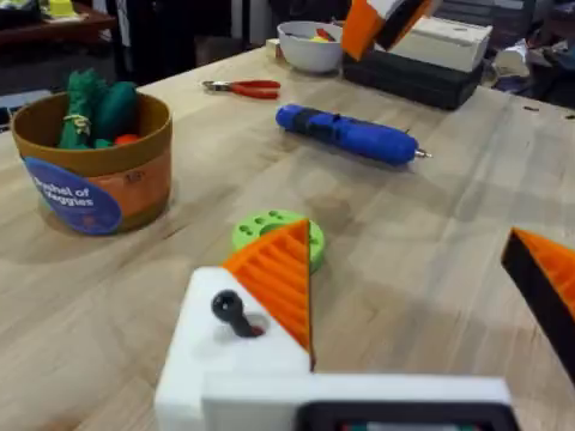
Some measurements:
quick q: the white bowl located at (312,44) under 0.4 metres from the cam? no
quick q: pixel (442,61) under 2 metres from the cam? yes
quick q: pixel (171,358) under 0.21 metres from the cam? yes
